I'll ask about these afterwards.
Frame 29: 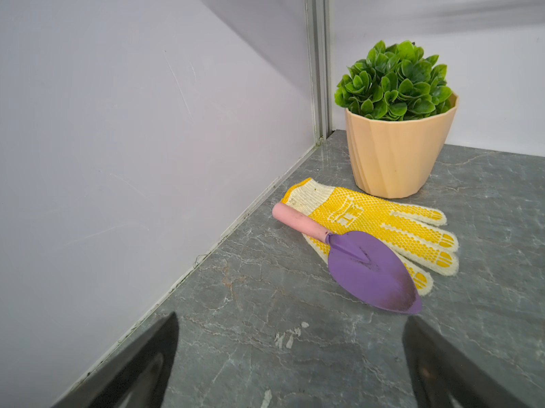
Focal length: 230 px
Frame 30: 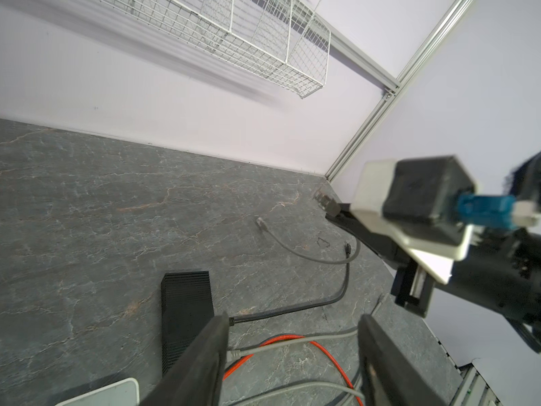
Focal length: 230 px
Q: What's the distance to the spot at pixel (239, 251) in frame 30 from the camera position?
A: around 0.479 meters
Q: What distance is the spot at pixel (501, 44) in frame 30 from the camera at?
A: around 0.562 meters
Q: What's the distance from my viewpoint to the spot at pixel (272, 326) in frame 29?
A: around 0.243 meters
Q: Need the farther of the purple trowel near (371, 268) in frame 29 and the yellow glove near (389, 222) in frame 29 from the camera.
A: the yellow glove
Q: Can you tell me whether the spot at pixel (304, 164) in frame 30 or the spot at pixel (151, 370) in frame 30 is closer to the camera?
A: the spot at pixel (151, 370) in frame 30
